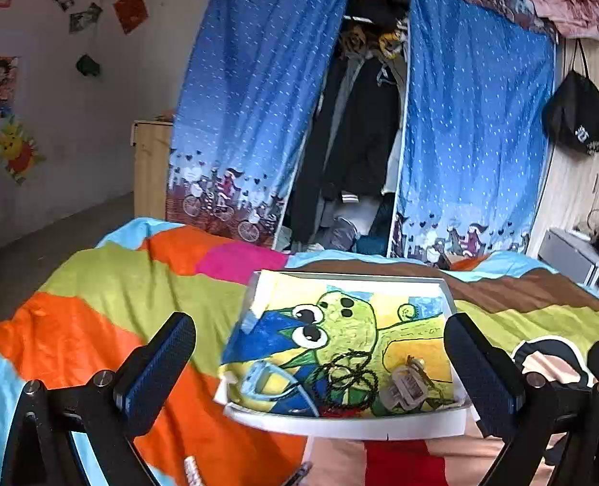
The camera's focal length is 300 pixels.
the dark hair clip at (294,478) depth (from camera) - 10.6 inches
sensor-to-blue fabric wardrobe at (363,107) distance - 40.4 inches
the wooden cabinet at (151,165) depth value - 56.4 inches
the white paper tray at (344,422) camera distance - 12.9 inches
shallower of point (202,130) and the bright striped blanket at (123,291) - The bright striped blanket at (123,291)
3D distance between the white paper tray at (344,422) and the blue fabric wardrobe at (363,107) - 41.0 inches
point (269,72) depth (from camera) - 39.5 inches
shallower of point (316,106) and point (440,392) - Point (440,392)
